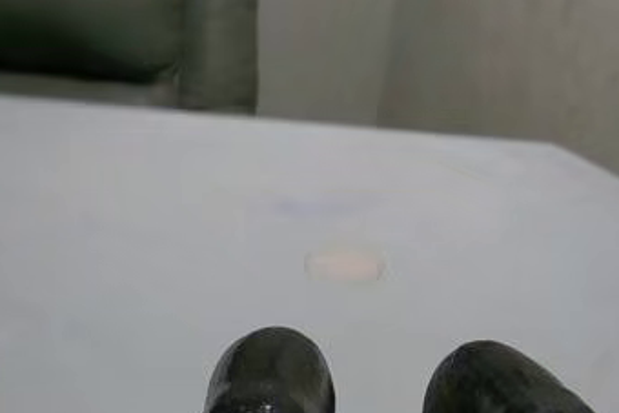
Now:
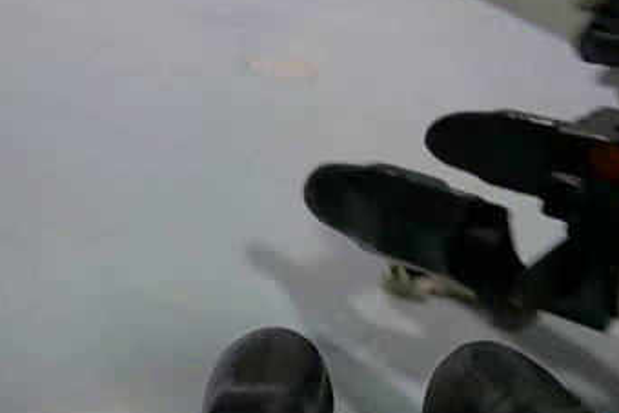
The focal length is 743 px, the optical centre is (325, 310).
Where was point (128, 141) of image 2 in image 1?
[198, 373]
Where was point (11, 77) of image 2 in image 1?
[100, 296]
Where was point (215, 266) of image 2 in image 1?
out of view
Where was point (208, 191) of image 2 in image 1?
out of view
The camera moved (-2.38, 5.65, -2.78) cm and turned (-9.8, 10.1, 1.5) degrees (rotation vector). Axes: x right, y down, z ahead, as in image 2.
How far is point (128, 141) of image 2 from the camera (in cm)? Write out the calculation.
Match in image 1: (198, 373)
Lens distortion: small
Without the rotation = (198, 373) rotated by (9.8, -10.1, -1.5) degrees = (57, 250)
Shift in y = 250 − 141 = 109 px
Pixels from centre = 250 − 310 = -60 px
Depth = (focal length × move down − pixels from centre × move ahead) / shift = (743 × 5.65 − (-60) × (-2.78)) / 109 = (4197.95 − 166.8) / 109 = 4031.15 / 109 = 37.0 cm
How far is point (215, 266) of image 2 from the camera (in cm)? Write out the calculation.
Match in image 1: out of view, so can't triangulate
Estimated depth ≈ 28.4 cm
